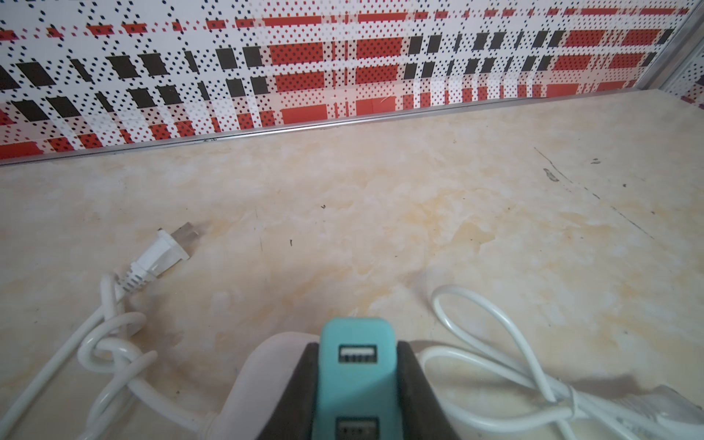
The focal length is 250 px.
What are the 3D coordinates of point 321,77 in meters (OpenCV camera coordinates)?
(-0.052, -0.187, 0.353)

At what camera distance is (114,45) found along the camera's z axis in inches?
10.41

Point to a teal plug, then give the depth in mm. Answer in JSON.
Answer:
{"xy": [356, 396], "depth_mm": 74}

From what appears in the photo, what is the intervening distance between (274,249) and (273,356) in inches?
3.97

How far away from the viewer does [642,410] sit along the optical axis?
13.3cm

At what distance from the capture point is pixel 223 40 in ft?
0.952

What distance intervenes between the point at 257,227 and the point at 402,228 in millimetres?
133

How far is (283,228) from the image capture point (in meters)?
0.226

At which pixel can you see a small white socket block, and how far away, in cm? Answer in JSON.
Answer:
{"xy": [267, 366], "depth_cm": 12.0}

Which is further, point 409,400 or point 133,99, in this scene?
point 133,99

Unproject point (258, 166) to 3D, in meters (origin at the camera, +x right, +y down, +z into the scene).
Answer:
(-0.112, -0.054, 0.280)

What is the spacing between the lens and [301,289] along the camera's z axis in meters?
0.189

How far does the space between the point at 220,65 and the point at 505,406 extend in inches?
16.34

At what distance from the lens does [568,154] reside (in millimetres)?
315

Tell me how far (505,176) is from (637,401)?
202 millimetres

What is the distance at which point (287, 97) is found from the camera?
35.8cm

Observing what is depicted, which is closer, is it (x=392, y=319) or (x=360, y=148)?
(x=392, y=319)

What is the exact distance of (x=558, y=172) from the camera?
292 millimetres
